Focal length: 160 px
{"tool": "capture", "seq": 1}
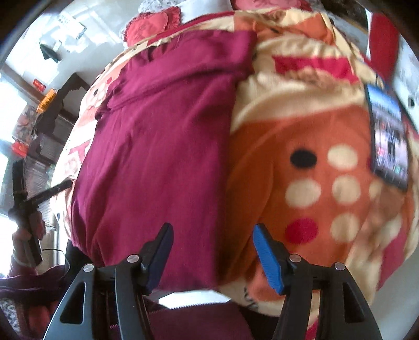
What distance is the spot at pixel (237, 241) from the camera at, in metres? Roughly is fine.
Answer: 0.14
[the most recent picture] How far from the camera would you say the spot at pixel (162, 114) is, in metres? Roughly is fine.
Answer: 0.21
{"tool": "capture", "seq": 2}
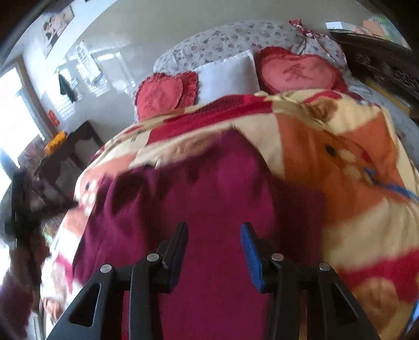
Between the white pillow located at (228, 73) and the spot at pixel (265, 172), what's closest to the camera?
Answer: spot at pixel (265, 172)
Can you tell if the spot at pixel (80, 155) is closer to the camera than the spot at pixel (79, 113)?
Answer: no
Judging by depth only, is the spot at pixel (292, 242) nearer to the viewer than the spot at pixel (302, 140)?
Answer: yes
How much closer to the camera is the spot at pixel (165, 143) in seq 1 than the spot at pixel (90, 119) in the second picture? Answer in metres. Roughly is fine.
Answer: 1.13
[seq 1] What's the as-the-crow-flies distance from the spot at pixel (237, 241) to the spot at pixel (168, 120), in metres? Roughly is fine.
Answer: 0.17
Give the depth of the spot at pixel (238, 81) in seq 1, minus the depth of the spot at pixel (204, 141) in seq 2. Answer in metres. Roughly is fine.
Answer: -0.07
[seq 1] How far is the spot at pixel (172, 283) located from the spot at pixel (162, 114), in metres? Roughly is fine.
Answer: 0.22
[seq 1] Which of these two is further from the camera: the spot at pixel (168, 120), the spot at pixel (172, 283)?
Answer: spot at pixel (168, 120)
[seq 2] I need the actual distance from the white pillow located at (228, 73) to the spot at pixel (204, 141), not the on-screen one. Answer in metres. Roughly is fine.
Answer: 0.52
